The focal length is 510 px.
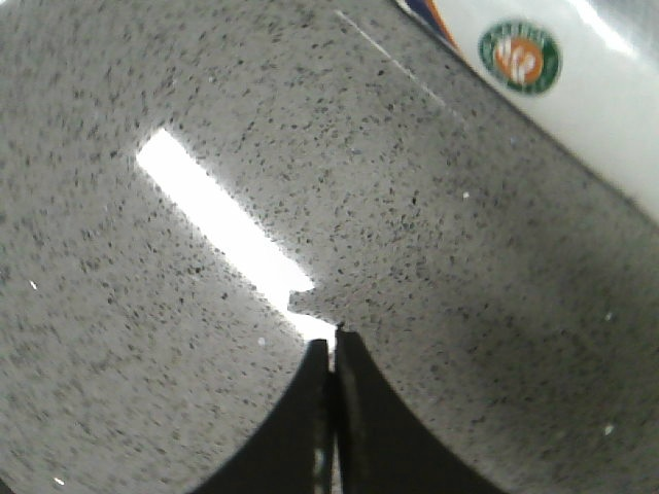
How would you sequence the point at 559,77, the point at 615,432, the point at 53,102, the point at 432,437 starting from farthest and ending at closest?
the point at 53,102 > the point at 615,432 > the point at 559,77 > the point at 432,437

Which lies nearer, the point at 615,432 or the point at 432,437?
the point at 432,437

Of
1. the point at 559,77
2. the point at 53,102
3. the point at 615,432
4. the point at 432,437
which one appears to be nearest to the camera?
the point at 432,437

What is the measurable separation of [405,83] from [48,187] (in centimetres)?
17.7

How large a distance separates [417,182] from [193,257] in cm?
11.1

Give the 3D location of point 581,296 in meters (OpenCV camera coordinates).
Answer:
(0.112, 0.027, 0.224)

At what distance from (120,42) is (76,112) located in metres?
0.040

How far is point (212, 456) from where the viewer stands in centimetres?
24.3

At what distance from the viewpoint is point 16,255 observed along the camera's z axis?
0.824 ft

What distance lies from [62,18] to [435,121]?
18.5 centimetres

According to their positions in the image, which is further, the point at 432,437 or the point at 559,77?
the point at 559,77

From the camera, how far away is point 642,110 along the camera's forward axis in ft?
0.608

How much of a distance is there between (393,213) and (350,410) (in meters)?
0.156

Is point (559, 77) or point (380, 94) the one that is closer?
point (559, 77)

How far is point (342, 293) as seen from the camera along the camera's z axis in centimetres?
23.5

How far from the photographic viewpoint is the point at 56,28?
0.246 metres

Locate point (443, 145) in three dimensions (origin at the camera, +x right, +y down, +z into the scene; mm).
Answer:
(53, -40, 229)

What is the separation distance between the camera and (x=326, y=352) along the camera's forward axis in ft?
0.349

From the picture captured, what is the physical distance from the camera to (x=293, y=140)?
236 mm

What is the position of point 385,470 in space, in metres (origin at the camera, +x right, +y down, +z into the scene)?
(0.008, 0.030, 0.065)

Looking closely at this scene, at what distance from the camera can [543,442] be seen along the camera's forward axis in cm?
22.7

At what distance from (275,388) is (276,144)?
11.5 cm

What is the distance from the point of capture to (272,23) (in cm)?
23.6
